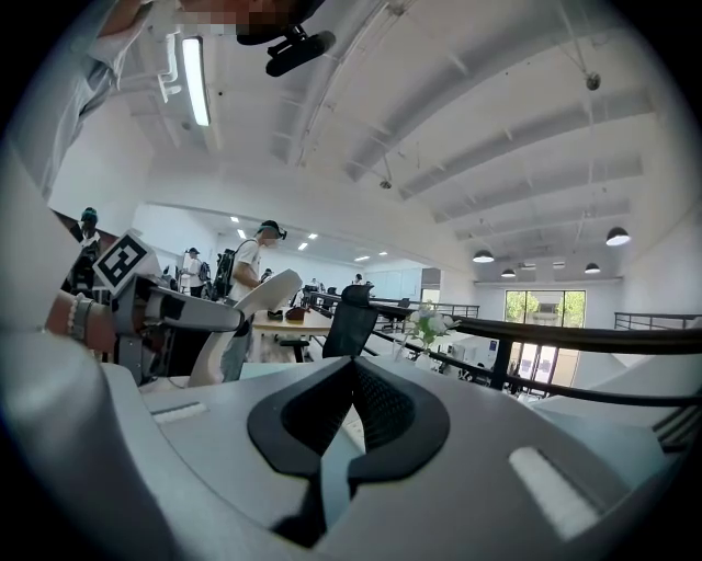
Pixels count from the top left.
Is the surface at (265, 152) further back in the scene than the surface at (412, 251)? No.
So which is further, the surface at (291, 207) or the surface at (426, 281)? surface at (426, 281)
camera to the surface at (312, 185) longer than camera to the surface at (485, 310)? No.
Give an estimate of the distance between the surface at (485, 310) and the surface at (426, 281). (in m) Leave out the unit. 2.58
